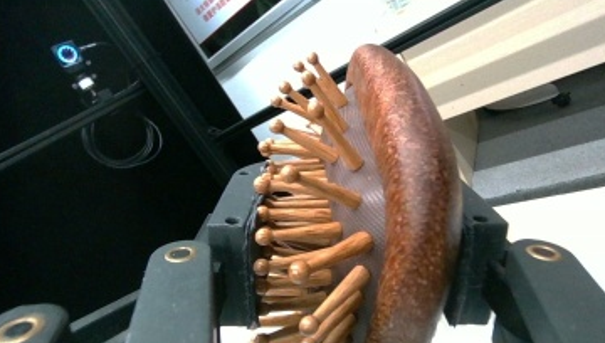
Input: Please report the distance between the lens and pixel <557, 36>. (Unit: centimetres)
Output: Close to 103.6 cm.
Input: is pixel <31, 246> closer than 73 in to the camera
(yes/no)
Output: yes
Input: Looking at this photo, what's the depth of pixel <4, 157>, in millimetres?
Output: Close to 1027 mm.
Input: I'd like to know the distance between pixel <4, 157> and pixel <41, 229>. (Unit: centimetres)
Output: 23.6 cm or so.
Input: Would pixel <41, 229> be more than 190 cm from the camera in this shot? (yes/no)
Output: no
